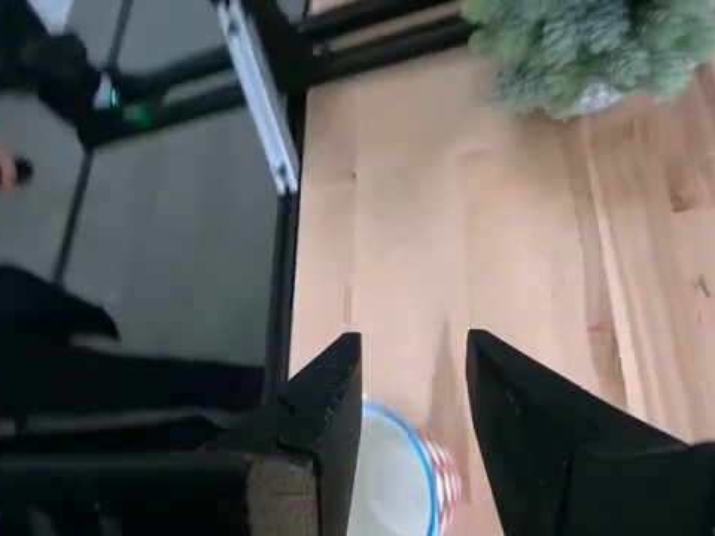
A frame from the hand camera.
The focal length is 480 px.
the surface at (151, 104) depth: 21 in
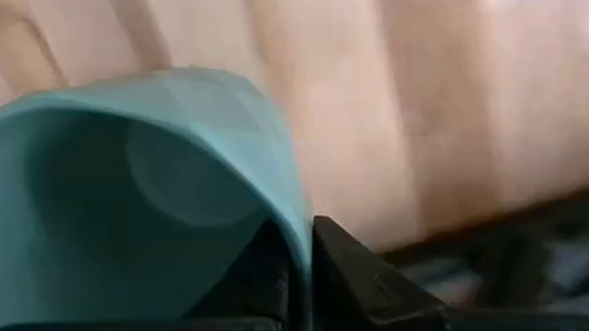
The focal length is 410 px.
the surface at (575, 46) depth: 7 in
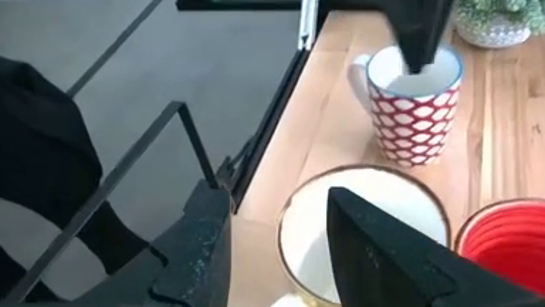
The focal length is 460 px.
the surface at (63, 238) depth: 10 in
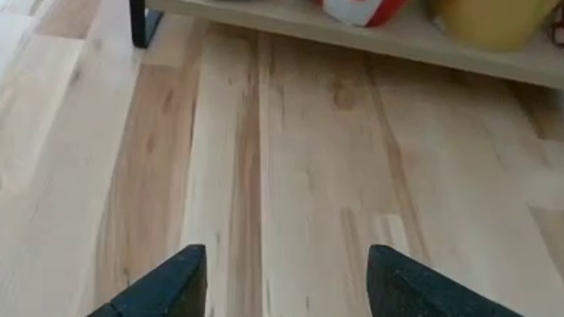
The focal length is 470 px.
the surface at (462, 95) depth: 16 in
